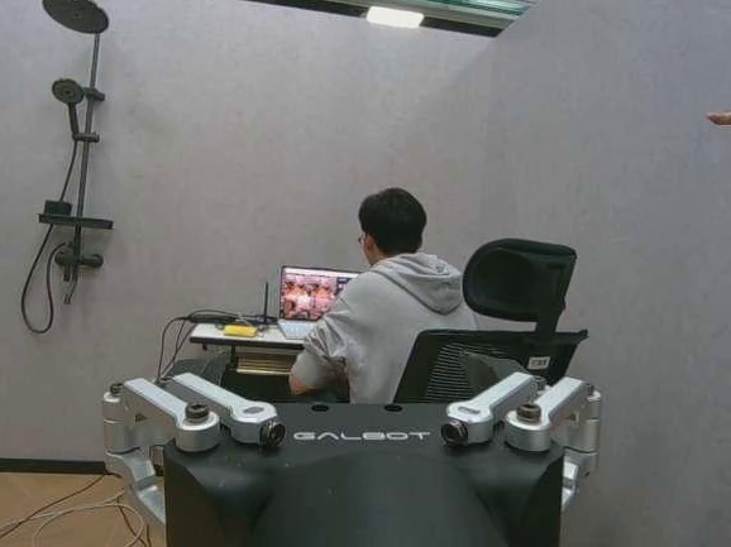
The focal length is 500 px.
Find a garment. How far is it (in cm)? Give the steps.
Pixel: (409, 294)
Endpoints: (317, 388), (455, 268)
Span in pixels = sqrt((455 - 317)^2 + (388 - 268)^2) = 183 px
Real span: about 48.1 cm
Distance from the camera = focal length * real span / span in pixels = 500 * 48.1 / 183 = 131.4 cm
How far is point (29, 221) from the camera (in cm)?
209.0
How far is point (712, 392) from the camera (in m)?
1.110
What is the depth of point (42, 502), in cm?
187.8
